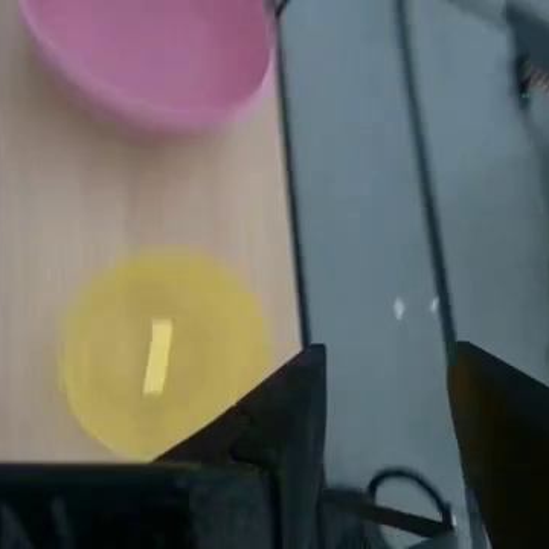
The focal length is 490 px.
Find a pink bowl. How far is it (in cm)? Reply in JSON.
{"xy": [163, 60], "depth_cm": 34.2}
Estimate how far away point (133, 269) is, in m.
0.293
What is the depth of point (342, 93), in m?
1.714
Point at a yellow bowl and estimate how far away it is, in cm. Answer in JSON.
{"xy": [163, 353], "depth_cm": 31.3}
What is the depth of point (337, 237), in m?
1.570
